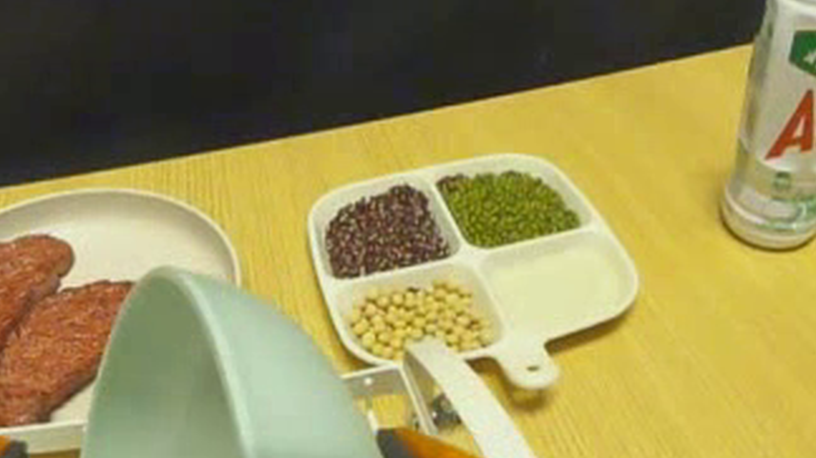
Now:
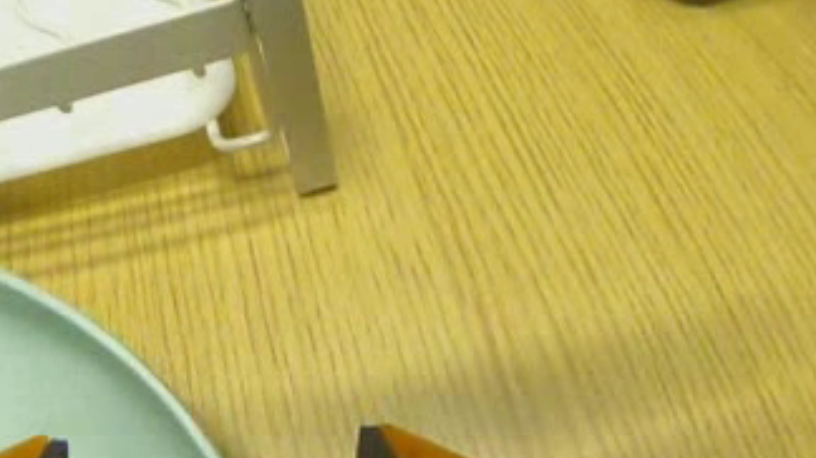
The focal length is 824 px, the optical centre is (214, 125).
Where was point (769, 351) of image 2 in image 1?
out of view
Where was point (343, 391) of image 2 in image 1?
out of view
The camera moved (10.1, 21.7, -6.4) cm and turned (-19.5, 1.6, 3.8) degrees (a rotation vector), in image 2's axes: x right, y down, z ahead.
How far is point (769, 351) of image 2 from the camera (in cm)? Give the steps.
Same point in image 1: out of view, so can't triangulate
Estimated depth ≈ 16.4 cm
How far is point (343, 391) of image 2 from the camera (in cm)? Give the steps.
Same point in image 1: out of view, so can't triangulate
Estimated depth ≈ 19.0 cm
